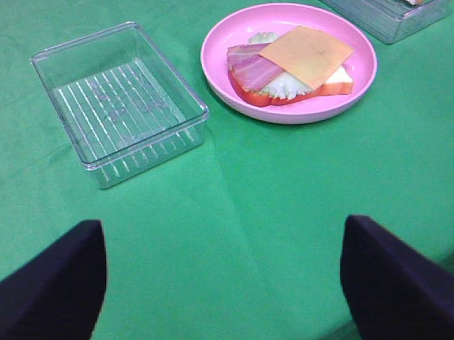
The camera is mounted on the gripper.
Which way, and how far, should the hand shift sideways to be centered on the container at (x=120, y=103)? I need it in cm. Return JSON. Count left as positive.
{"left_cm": 11.6}
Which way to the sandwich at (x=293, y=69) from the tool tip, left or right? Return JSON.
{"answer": "right"}
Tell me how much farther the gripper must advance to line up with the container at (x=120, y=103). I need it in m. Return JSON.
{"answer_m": 0.390}
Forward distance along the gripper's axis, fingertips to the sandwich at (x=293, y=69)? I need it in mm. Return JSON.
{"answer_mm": 391}
